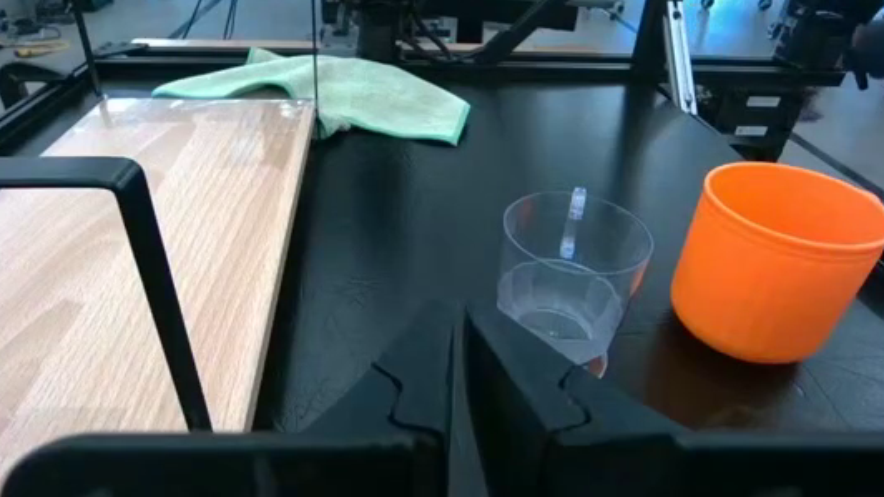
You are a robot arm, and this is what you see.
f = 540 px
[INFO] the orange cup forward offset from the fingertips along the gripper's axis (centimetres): 14.3
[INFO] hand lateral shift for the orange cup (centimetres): 16.5 right
